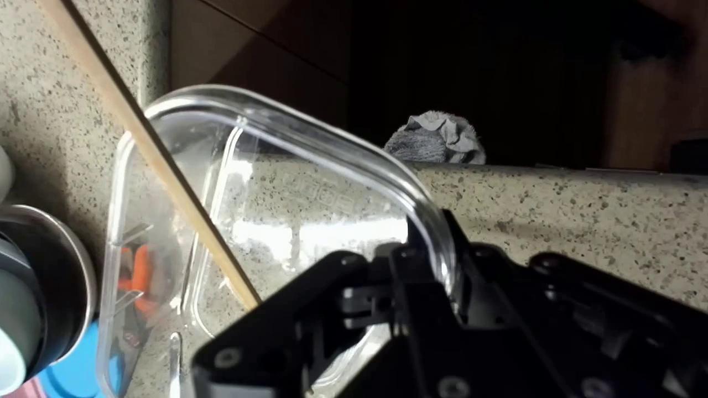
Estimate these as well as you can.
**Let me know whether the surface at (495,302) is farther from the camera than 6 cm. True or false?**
True.

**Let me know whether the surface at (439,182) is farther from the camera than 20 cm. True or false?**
True.

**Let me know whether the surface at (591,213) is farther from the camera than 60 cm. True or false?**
False.

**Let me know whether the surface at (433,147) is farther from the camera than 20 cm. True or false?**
True.

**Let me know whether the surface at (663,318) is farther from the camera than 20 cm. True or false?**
False.

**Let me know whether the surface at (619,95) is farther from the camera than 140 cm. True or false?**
False.

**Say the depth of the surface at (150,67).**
40.6 cm.

